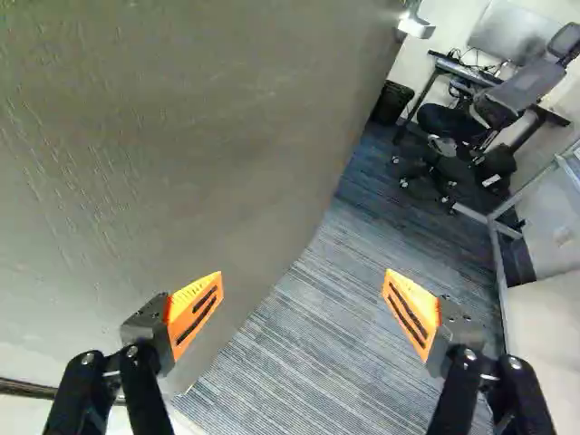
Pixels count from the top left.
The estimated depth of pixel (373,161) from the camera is 205 centimetres.
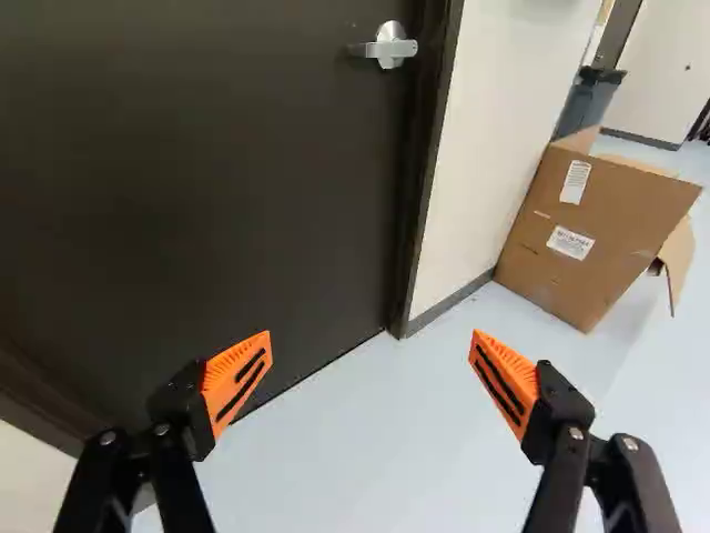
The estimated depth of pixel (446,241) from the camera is 100 centimetres.
